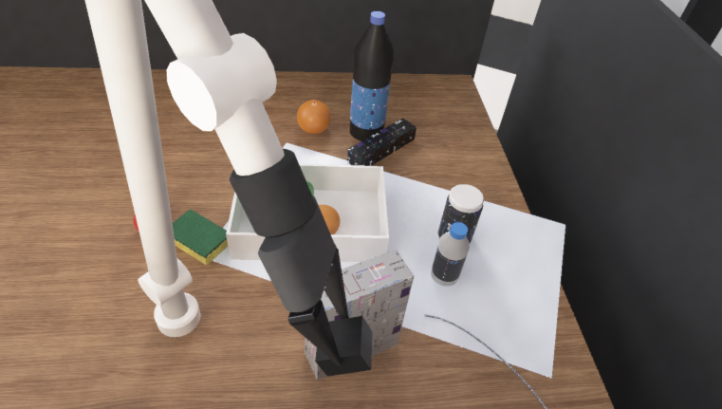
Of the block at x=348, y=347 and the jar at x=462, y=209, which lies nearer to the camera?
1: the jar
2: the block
2
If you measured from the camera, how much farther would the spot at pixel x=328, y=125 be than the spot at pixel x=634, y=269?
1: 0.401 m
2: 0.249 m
2
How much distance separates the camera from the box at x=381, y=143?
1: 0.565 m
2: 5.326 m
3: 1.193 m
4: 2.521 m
3
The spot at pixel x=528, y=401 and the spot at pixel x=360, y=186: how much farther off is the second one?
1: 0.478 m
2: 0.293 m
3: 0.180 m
2
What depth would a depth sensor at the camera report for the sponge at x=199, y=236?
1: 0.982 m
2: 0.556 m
1
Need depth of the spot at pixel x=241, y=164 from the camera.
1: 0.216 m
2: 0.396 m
2
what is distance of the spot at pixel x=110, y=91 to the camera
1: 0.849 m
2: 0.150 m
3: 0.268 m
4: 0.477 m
4
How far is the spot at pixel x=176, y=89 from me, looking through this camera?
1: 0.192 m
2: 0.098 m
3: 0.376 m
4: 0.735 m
3
